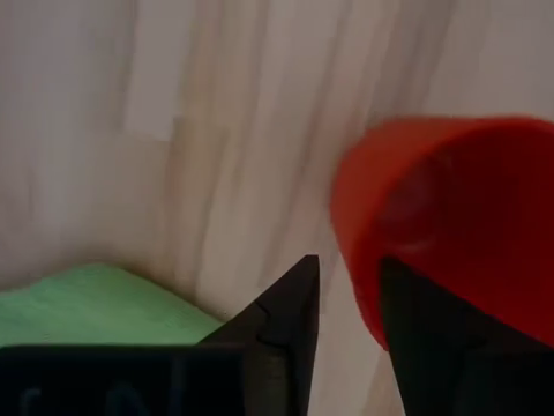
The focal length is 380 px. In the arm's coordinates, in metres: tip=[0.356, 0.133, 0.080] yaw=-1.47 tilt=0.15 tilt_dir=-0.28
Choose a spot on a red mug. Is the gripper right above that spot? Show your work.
Red mug: at (476, 197)
Spot straight below the gripper: (332, 214)
Gap right in the picture ≈ 0.070 m
Gap up in the picture ≈ 0.010 m
Picture right, in the arm's axes = (cos(yaw), sin(yaw)) = (cos(-1.47), sin(-1.47)) = (0.101, -0.995)
Picture up, in the arm's axes = (-sin(yaw), cos(yaw)) = (0.995, 0.101)
Move = gap right * picture right + gap up * picture up = 0.070 * (0.101, -0.995) + 0.010 * (0.995, 0.101) = (0.017, -0.069) m
Target = tip + move = (0.356, 0.133) + (0.017, -0.069) = (0.373, 0.064) m
Distance to move = sqrt(0.017^2 + (-0.069)^2) = 0.071 m
Lined up (within 0.02 m)? 0.071 >= 0.02, so no
